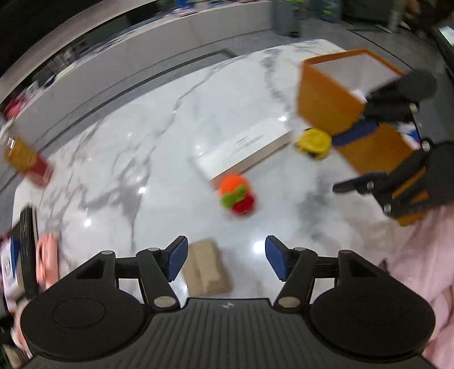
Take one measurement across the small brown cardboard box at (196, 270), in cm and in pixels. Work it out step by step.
True size ~ 4.5 cm
Edge pixels: (182, 274), (223, 263)
Size in the image = sqrt((223 - 182)**2 + (274 - 263)**2) = 42 px
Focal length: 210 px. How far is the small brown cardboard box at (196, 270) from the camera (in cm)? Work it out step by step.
Distance = focal length * true size / size in the image = 210 * 4.5 / 42 = 22.5 cm
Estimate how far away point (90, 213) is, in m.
0.33
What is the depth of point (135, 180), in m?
0.35
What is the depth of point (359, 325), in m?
0.04
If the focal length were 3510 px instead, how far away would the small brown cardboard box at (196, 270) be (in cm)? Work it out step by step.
Distance = focal length * true size / size in the image = 3510 * 4.5 / 42 = 376.1 cm
